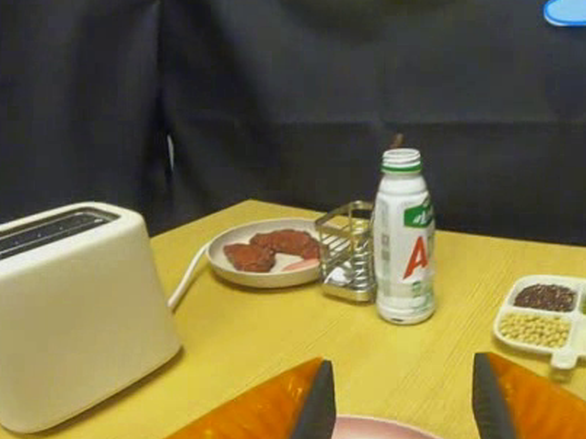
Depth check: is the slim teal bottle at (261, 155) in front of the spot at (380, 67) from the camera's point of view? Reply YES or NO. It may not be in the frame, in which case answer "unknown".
unknown
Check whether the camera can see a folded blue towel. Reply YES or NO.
NO
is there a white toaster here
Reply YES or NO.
YES
